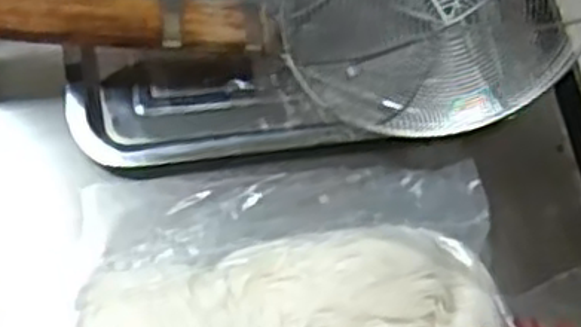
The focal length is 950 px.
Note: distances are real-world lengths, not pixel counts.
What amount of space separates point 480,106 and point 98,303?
0.891ft

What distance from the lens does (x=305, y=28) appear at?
680 mm

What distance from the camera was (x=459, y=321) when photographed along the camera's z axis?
585 mm

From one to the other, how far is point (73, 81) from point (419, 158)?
0.773ft

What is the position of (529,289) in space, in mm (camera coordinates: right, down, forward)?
(151, 80, 615)

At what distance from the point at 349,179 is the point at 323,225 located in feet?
0.125

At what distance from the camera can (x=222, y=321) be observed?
564mm

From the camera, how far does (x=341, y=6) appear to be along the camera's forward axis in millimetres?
681

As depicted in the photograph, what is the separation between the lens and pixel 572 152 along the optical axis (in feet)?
2.176

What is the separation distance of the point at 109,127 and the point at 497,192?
26.1 centimetres

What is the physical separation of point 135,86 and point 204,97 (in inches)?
1.92

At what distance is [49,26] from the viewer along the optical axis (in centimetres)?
56.6

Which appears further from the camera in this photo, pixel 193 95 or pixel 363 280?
pixel 193 95

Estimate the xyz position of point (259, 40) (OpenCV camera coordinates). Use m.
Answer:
(-0.021, -0.081, 0.630)

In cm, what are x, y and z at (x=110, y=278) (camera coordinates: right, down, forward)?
(-11.0, 7.0, 57.8)

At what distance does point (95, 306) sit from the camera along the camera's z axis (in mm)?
567

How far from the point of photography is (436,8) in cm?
68.3

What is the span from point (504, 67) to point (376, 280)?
0.192 meters

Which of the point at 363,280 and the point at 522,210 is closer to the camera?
the point at 363,280

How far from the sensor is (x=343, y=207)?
61.9 centimetres
